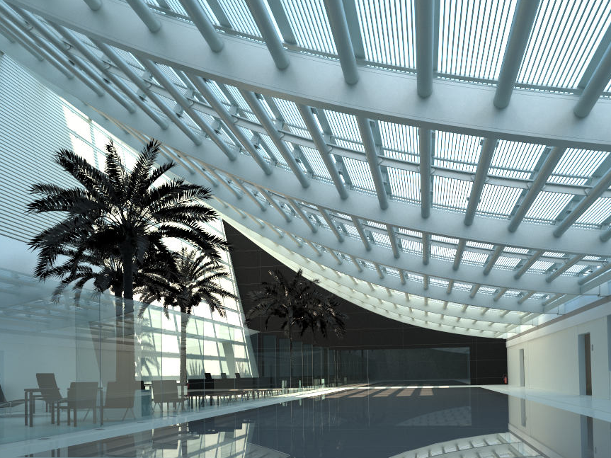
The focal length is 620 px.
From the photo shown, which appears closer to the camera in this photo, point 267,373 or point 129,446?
point 129,446

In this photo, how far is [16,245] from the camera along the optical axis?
2131 centimetres

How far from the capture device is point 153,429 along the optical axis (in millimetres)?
11471

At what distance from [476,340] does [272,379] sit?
22.6 m

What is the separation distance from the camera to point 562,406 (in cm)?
1579

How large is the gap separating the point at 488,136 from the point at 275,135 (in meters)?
4.68

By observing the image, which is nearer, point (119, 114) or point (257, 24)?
point (257, 24)

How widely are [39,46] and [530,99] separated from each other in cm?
1172

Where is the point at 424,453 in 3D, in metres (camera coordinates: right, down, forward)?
(1.46, 2.71, 7.17)

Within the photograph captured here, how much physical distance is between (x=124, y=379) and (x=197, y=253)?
27.5 metres

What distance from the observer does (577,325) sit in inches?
885

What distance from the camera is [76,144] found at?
28327 mm

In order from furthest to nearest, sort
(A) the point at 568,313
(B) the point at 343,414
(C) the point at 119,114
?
(A) the point at 568,313 → (C) the point at 119,114 → (B) the point at 343,414

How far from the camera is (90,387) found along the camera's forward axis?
1142 cm

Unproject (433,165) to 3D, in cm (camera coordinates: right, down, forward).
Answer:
(227, -110, 1131)

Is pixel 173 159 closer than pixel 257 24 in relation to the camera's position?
No

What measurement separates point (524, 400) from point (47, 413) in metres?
15.5

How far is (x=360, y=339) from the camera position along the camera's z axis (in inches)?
1746

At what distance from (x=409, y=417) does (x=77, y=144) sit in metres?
20.9

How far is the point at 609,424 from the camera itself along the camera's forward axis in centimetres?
1050

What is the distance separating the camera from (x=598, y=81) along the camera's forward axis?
6954 millimetres

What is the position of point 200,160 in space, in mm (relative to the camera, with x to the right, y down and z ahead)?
(-2523, -1588, 15545)

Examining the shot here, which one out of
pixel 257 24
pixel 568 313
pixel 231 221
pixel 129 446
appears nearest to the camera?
pixel 257 24
